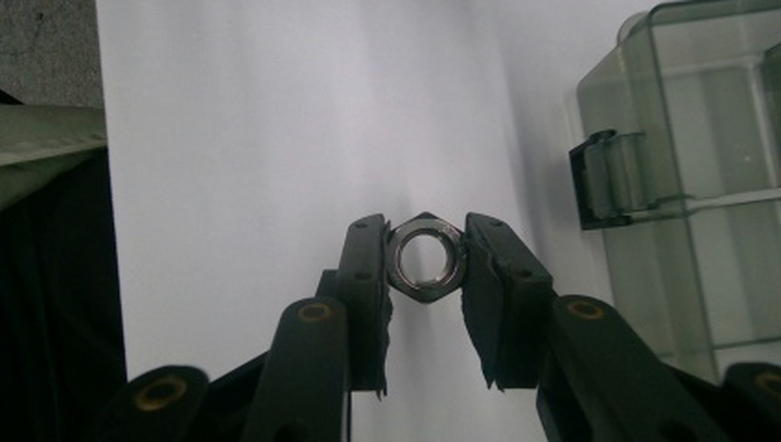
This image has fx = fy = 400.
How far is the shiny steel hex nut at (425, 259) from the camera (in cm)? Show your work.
Real span ≈ 2.1 cm
Opposite edges: (425, 214), (425, 302)
Apparent span = 302 - 214 = 88 px
Depth = focal length * real span / apparent span = 400 * 2.1 / 88 = 9.5 cm
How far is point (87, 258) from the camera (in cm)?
23.9
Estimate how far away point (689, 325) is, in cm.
9.4
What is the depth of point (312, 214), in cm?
13.8
